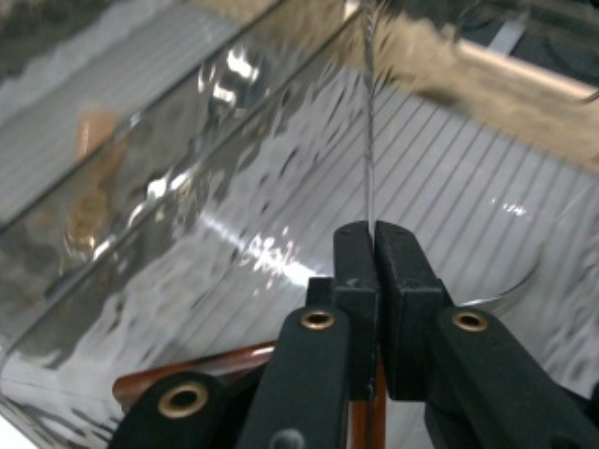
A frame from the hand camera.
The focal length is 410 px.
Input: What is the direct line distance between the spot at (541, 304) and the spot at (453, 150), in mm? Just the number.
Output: 99
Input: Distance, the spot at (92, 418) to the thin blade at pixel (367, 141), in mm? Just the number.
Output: 196
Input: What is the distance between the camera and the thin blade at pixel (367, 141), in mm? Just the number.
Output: 241
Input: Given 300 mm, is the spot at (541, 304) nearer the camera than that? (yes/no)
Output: yes
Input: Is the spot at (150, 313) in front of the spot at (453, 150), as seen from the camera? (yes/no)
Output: yes
